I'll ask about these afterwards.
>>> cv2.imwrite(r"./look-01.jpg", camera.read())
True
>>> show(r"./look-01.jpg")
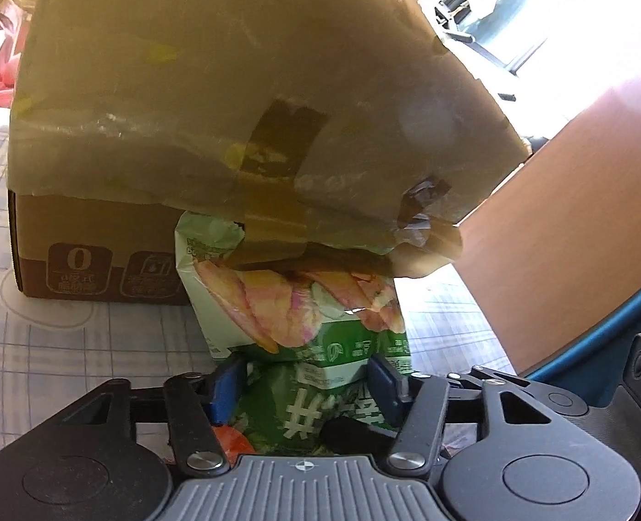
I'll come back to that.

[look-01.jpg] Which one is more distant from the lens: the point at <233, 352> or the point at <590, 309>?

the point at <590, 309>

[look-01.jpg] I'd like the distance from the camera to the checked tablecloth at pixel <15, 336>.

about 12.5 cm

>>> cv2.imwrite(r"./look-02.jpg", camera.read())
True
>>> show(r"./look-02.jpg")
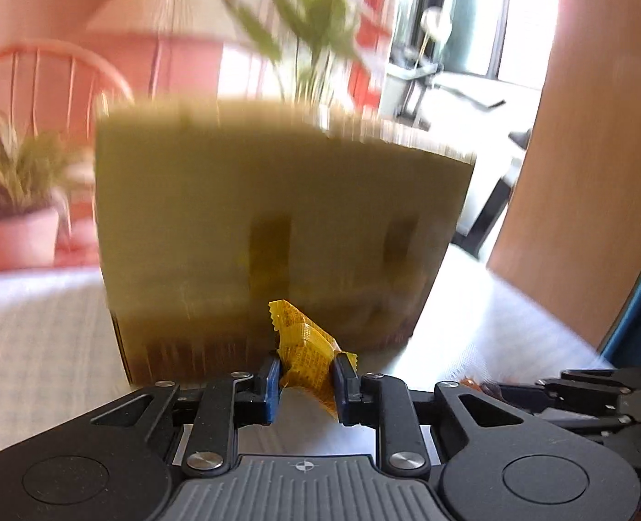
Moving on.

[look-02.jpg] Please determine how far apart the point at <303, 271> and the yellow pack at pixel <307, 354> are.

about 11.6 cm

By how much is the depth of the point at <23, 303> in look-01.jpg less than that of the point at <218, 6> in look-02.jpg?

25.6 cm

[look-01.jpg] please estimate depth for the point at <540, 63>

about 112.8 cm

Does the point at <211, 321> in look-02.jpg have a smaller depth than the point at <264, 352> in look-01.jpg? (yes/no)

no

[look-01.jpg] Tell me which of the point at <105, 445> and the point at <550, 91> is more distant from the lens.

the point at <550, 91>

